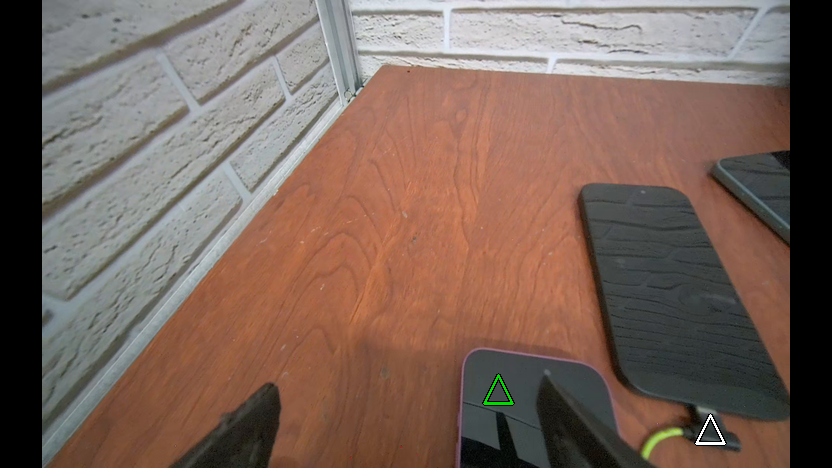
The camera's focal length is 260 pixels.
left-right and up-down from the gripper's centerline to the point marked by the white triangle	Right by 13.5 centimetres, then down by 3.6 centimetres
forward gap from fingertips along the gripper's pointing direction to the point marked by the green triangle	2.6 centimetres
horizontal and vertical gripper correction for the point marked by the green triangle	Right by 4.6 centimetres, then down by 3.8 centimetres
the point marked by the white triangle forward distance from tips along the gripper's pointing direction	0.6 centimetres
